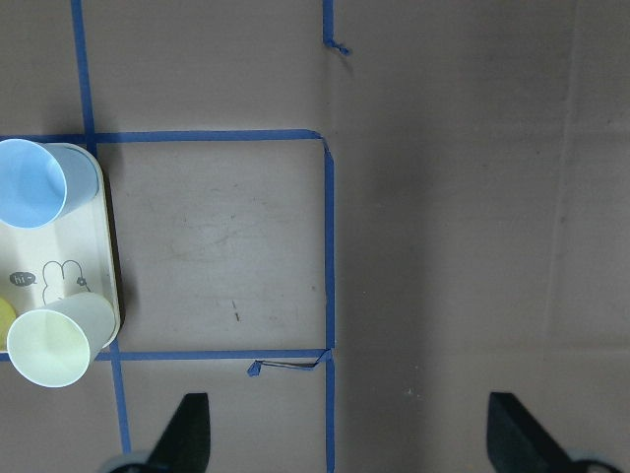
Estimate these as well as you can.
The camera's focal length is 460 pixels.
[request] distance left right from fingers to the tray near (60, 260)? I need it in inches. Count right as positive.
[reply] -11.3
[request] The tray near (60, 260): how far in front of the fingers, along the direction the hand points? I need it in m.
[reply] 0.324
